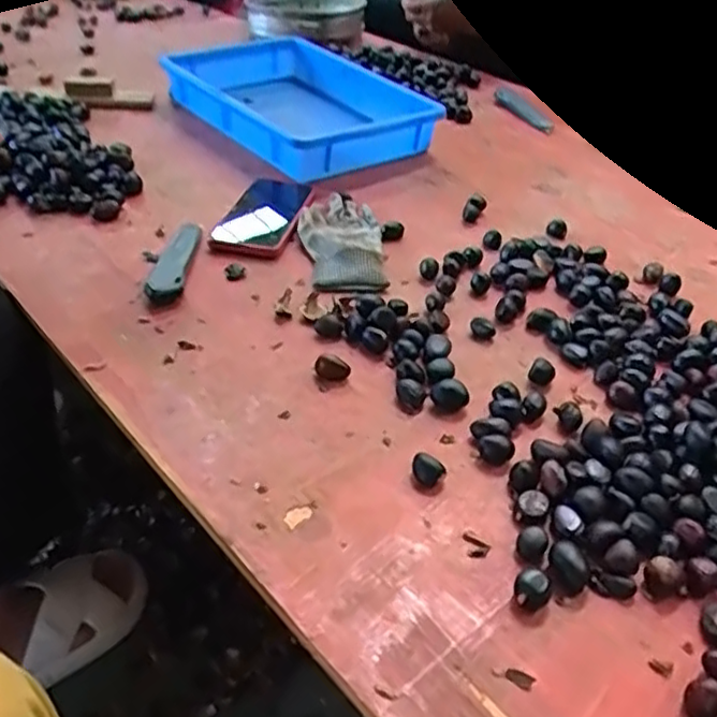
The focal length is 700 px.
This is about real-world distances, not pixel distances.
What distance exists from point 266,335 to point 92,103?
604 millimetres

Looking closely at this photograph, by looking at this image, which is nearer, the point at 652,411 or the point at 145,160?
the point at 652,411

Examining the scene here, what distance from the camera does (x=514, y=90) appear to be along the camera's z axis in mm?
1154

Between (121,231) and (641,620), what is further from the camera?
(121,231)

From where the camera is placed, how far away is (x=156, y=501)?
923mm

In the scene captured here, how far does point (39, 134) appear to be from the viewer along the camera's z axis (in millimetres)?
848

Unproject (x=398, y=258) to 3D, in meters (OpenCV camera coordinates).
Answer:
(0.043, -0.107, 0.741)

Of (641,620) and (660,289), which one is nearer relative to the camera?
(641,620)

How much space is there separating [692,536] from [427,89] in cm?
89.5

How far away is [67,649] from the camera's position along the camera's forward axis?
2.580 ft

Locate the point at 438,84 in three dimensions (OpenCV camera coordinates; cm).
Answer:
(13.3, -45.7, 116.4)

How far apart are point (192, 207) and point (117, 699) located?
562 millimetres

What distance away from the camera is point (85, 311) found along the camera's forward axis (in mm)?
635

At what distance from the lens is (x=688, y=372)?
59.5 cm

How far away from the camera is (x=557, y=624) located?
1.362ft

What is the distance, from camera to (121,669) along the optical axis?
810 millimetres

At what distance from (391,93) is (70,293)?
59.1cm

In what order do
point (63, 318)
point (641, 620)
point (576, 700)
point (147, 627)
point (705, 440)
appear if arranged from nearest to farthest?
point (576, 700), point (641, 620), point (705, 440), point (63, 318), point (147, 627)

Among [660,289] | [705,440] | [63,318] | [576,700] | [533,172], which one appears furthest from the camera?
[533,172]

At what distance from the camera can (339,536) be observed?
1.493 ft

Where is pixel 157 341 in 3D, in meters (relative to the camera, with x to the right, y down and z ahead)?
(-0.176, -0.015, 0.612)

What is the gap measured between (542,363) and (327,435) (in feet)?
0.647

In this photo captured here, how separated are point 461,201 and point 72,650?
2.289 ft
